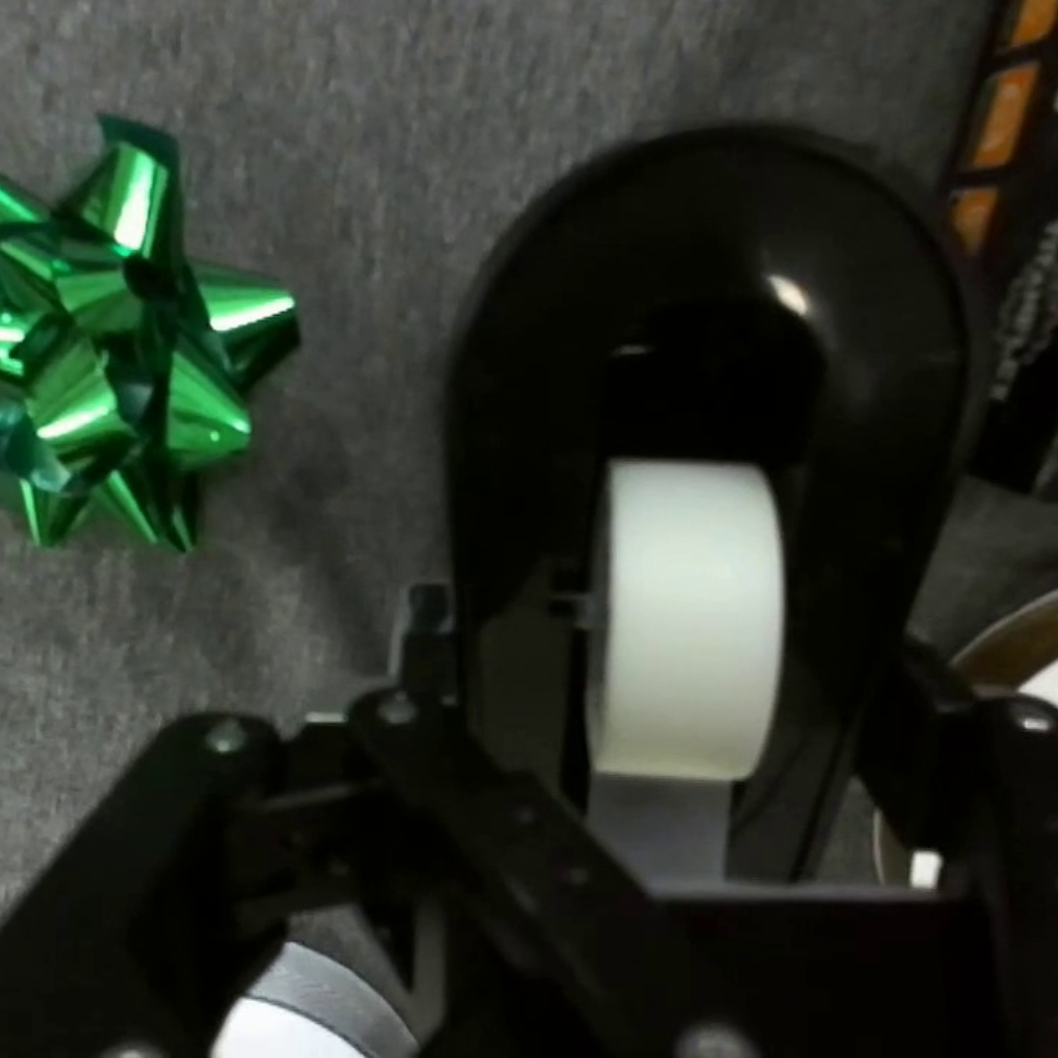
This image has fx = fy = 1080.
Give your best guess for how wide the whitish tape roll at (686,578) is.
0.022 m
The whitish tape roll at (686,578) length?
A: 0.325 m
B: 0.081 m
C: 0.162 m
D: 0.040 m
D: 0.040 m
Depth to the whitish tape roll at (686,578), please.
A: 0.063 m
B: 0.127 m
B: 0.127 m
